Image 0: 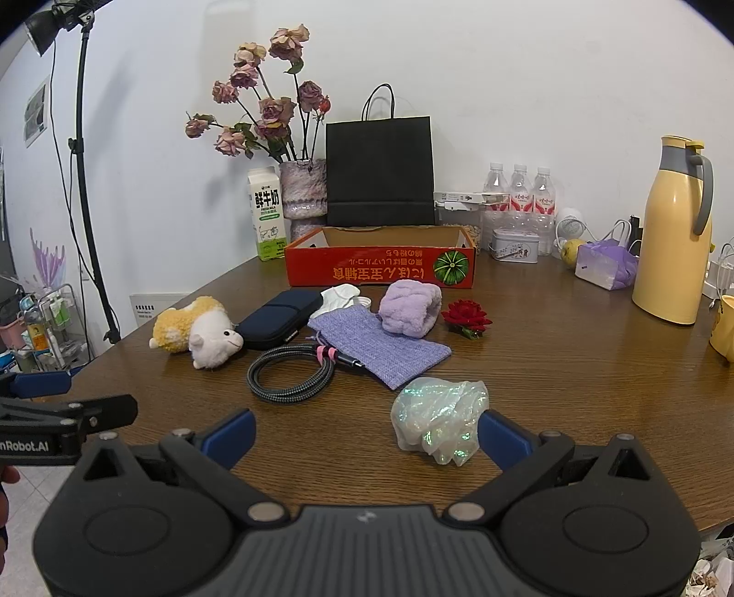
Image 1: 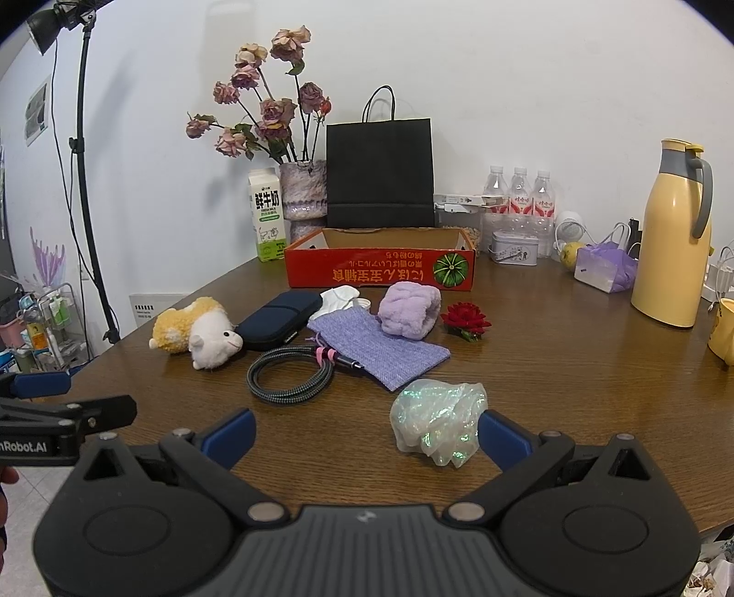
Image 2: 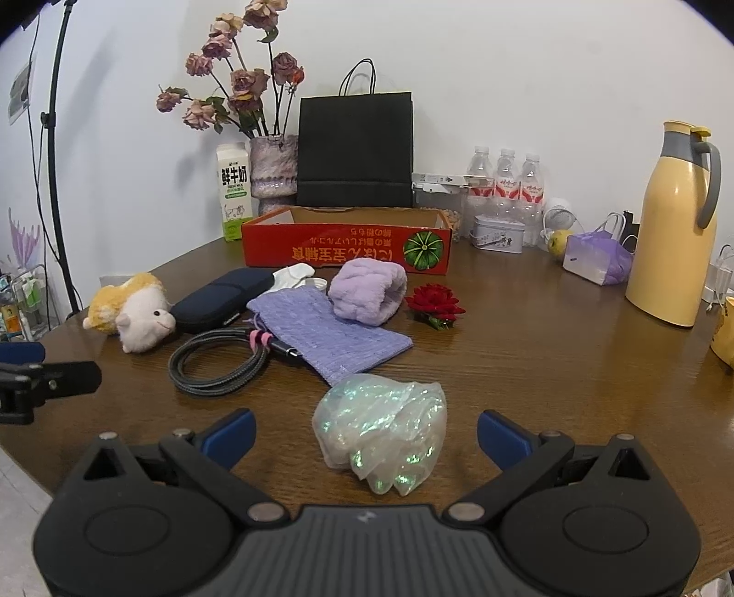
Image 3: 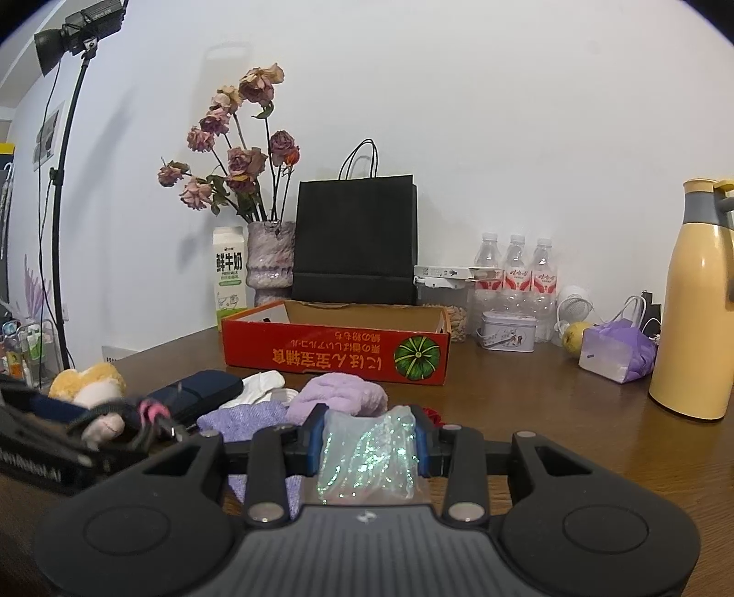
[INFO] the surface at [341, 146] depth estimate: 0.740m
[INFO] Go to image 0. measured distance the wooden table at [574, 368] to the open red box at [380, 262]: 0.350m
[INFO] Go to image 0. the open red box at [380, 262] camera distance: 0.562m
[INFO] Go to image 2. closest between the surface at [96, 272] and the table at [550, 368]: the table at [550, 368]
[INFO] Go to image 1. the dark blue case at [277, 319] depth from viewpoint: 0.420m
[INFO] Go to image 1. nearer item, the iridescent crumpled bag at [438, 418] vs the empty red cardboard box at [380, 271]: the iridescent crumpled bag
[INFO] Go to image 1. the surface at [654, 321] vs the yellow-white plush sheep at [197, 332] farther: the surface at [654, 321]
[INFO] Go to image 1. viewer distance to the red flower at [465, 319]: 0.402m
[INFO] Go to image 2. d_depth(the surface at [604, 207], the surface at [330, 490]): 0.504m
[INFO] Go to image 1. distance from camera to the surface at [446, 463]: 0.219m
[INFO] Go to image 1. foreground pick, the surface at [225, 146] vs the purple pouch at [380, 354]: the purple pouch at [380, 354]
